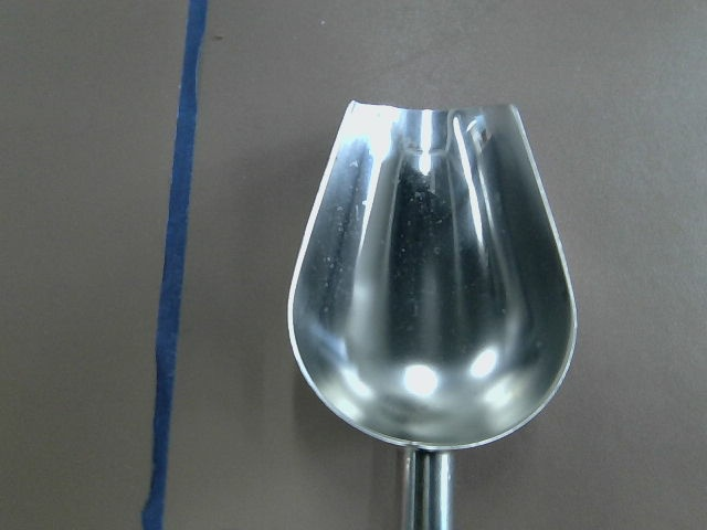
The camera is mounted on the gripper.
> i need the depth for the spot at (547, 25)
Around 24.5cm
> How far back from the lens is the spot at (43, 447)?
Around 22.0cm
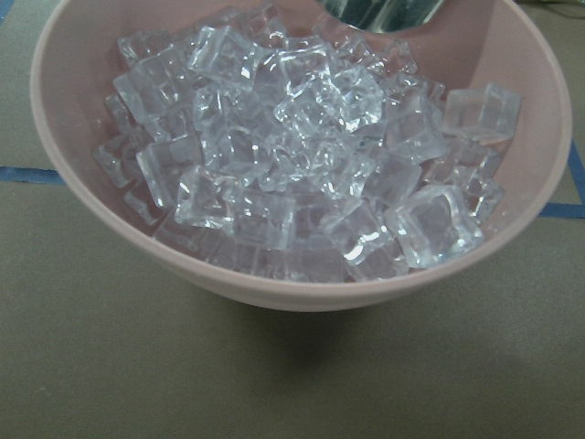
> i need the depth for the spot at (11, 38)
Around 29.3cm
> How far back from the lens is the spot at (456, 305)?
Around 21.9cm
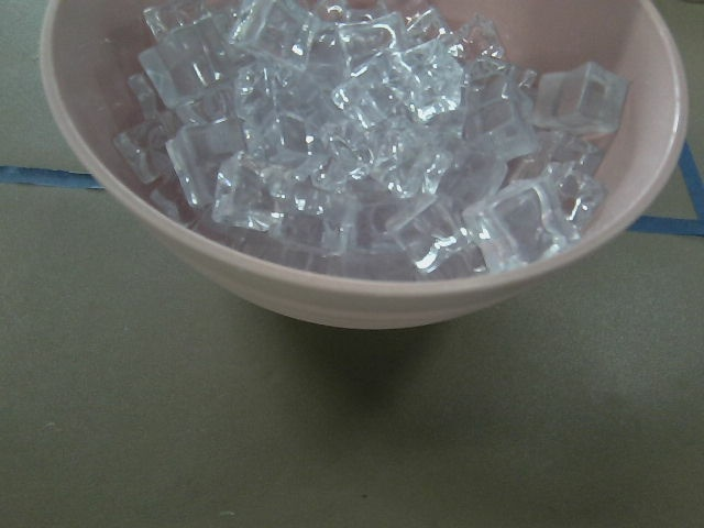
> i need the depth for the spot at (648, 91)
Around 17.5cm
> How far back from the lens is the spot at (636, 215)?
Around 13.5cm
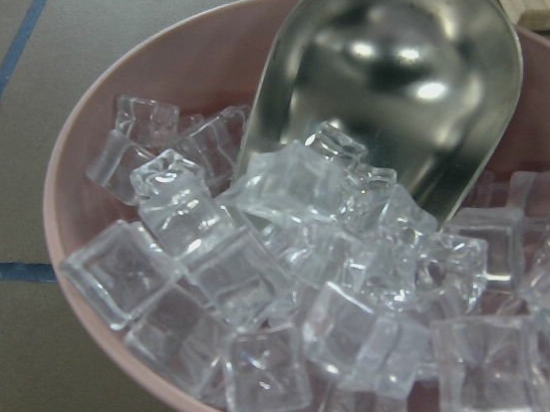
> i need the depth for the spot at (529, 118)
Around 20.3cm
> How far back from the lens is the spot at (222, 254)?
Around 15.6cm
